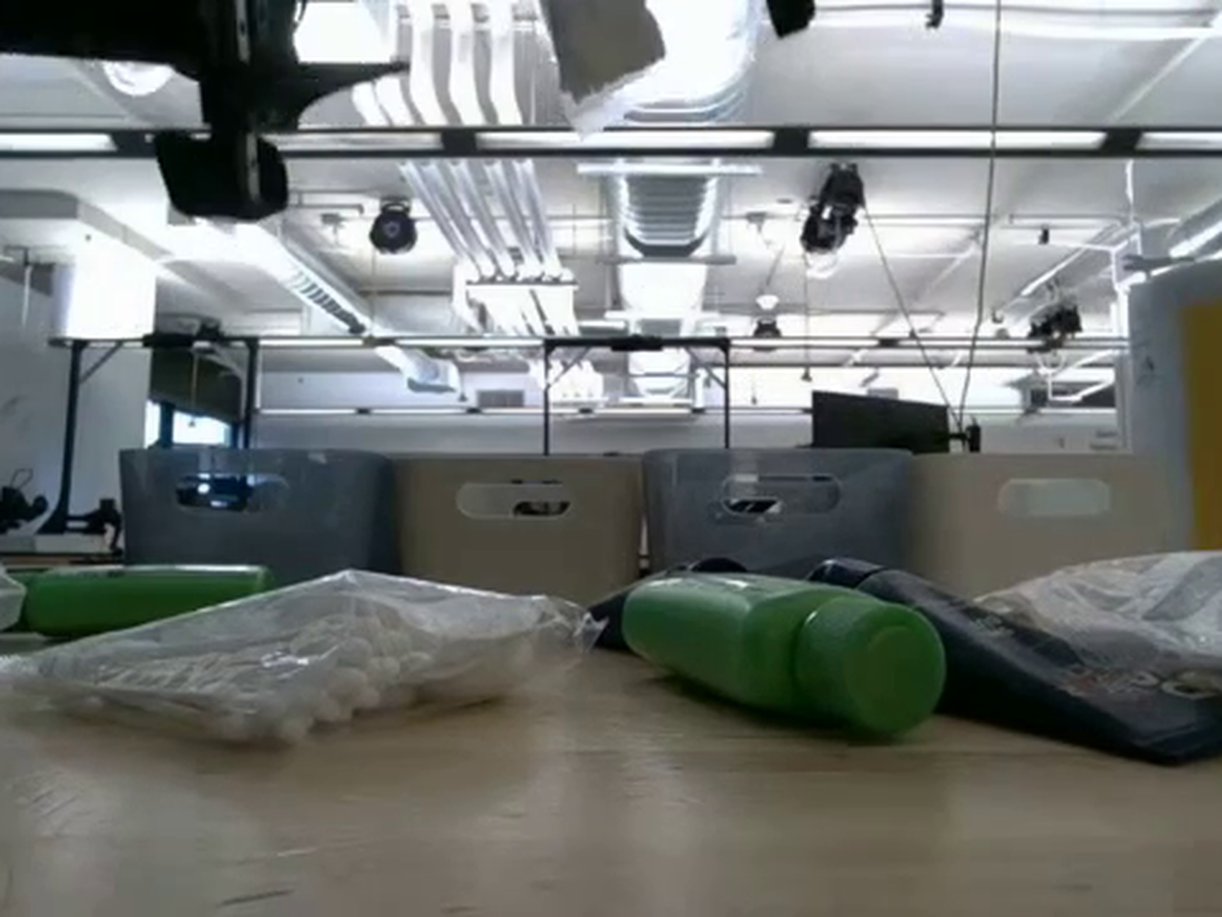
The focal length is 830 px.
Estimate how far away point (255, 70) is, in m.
0.370
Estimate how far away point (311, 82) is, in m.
0.378
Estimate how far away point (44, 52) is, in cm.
39.0
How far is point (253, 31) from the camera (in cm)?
43.5
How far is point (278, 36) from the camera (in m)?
0.451
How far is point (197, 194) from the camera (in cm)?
38.2
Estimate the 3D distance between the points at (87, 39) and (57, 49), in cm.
2.8
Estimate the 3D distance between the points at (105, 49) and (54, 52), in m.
0.028
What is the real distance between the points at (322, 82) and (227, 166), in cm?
5.8
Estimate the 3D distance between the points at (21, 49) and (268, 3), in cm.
11.7
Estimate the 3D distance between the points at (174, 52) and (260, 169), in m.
0.064
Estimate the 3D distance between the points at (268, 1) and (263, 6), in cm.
0.5
